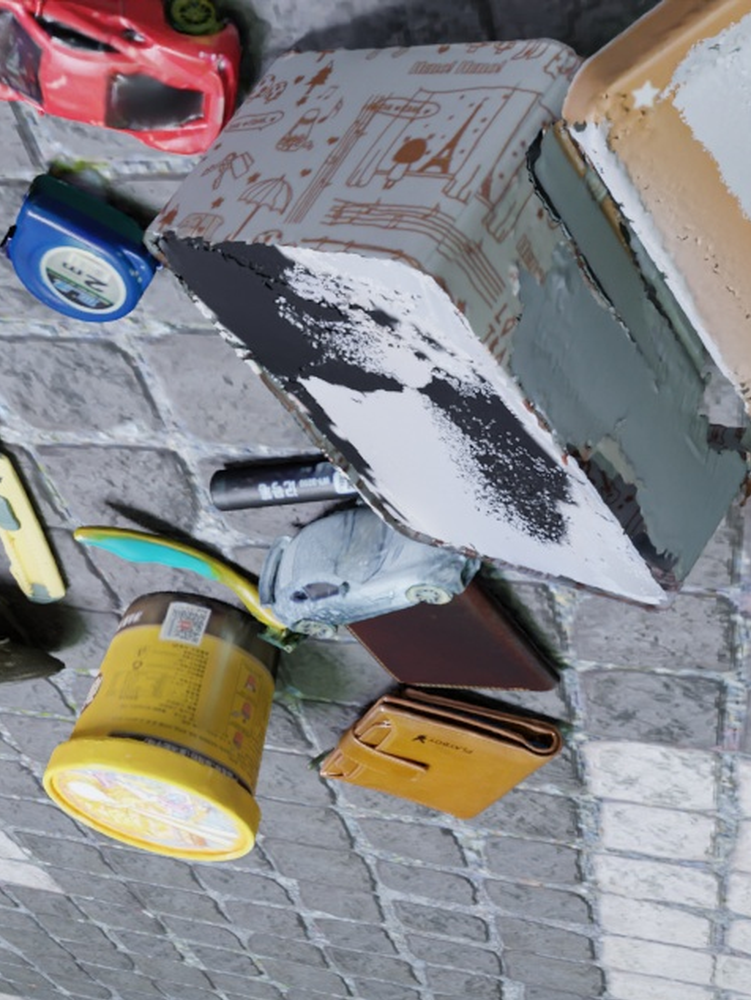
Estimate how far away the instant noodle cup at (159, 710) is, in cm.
79.9
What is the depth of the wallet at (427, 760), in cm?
84.6
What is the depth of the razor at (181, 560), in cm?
74.2
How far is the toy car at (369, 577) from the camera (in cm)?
65.2
